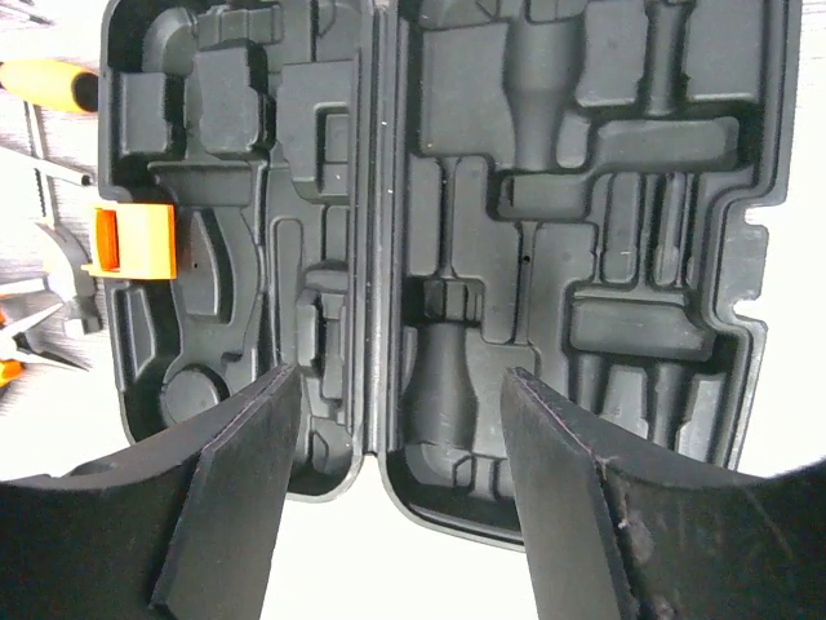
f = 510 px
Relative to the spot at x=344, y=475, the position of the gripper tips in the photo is higher.
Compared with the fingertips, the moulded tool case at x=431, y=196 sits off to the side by 1.3 cm right.
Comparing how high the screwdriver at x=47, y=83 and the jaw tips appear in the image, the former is higher.
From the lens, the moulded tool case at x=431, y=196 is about 22.0 cm away.
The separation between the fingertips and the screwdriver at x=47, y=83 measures 27.8 cm.
